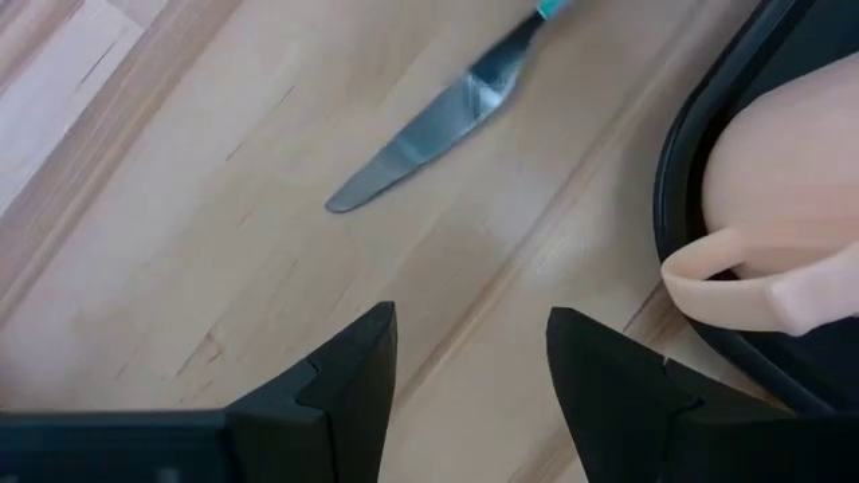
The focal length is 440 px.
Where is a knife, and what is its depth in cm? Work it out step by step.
Location: (430, 134)
Edge pixels: (437, 96), (470, 132)
Span in pixels = sqrt((470 - 437)^2 + (132 - 96)^2) = 49 px
Actual span: about 1.9 cm
Distance from the camera = focal length * actual span / span in pixels = 440 * 1.9 / 49 = 17.1 cm
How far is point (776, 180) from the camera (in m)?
0.13
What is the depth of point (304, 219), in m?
0.17
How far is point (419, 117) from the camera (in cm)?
17.2
